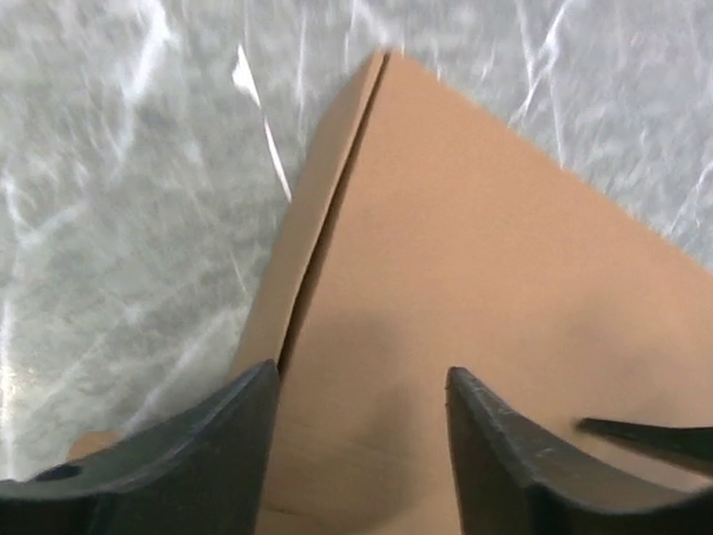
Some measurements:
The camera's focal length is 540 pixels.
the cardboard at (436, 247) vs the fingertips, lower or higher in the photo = Higher
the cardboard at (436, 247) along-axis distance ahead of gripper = 7.0 cm
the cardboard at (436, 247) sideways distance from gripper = Right by 2.6 cm
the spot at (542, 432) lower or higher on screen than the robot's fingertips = Lower
